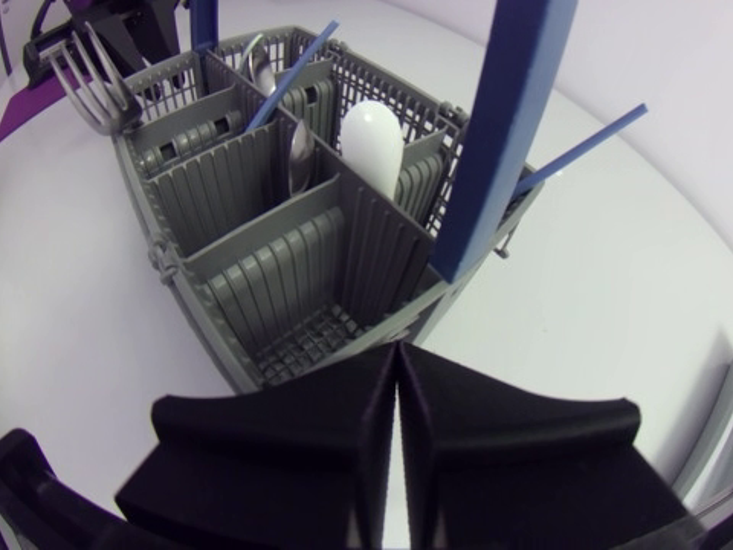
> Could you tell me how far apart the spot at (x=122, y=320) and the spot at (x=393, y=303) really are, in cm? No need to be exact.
Roughly 19 cm.
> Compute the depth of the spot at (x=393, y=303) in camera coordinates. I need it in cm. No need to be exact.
14 cm, roughly.
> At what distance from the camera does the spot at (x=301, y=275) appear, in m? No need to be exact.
I'd estimate 0.15 m.
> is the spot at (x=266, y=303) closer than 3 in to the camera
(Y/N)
N
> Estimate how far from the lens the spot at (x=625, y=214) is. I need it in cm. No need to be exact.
I'd estimate 33 cm.
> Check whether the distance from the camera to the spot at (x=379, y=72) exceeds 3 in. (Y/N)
Y
